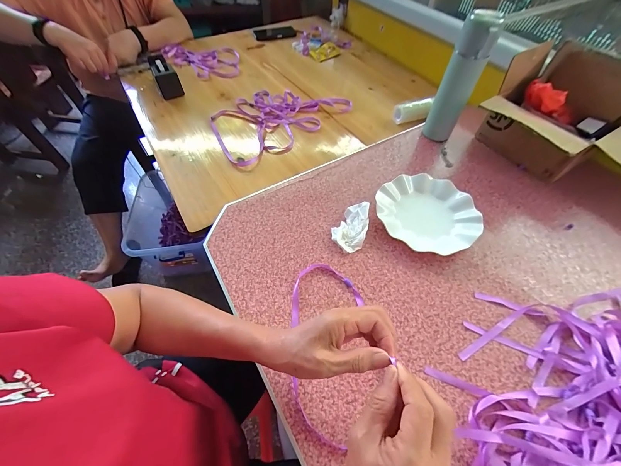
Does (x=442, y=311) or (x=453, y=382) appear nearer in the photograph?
(x=453, y=382)

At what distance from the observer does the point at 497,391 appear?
1.154 feet

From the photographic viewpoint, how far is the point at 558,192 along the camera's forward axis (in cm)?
54.8

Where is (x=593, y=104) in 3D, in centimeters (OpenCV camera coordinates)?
(57.5, -26.1, 54.0)

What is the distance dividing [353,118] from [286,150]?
9.20 inches

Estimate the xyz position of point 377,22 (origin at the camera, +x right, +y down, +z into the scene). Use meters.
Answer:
(0.243, -0.761, 0.962)

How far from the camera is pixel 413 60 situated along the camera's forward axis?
105.4cm

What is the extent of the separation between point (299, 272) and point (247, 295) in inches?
3.55

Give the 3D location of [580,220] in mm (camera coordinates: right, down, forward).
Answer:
(519, -25, 511)

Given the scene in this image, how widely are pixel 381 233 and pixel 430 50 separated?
0.938 metres

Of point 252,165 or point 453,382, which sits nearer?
point 453,382

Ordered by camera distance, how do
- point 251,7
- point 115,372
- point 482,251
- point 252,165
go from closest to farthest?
point 115,372 → point 482,251 → point 252,165 → point 251,7

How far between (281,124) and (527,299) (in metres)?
0.645

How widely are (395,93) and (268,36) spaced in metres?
0.574

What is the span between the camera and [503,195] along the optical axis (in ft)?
1.780

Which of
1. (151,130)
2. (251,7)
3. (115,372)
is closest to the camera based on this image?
(115,372)

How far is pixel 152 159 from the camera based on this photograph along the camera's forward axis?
1.366 m

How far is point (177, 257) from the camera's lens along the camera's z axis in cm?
105.8

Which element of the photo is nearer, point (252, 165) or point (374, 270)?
point (374, 270)

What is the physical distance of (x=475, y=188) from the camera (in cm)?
55.4

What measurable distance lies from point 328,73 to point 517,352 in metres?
0.949

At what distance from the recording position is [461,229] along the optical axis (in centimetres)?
48.0

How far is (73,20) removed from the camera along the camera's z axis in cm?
99.5
